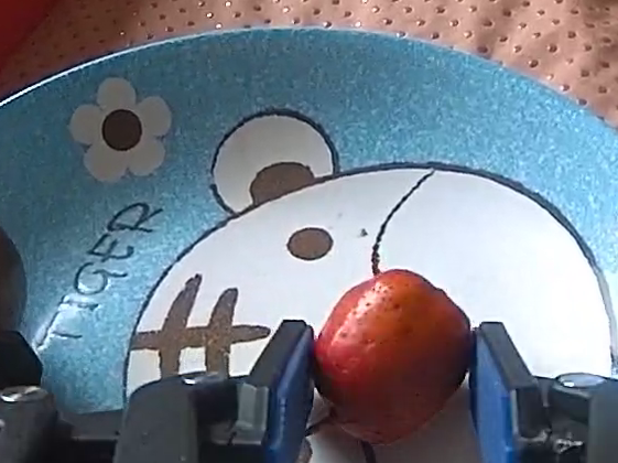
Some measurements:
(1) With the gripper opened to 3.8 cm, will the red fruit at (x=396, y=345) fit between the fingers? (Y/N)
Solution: Y
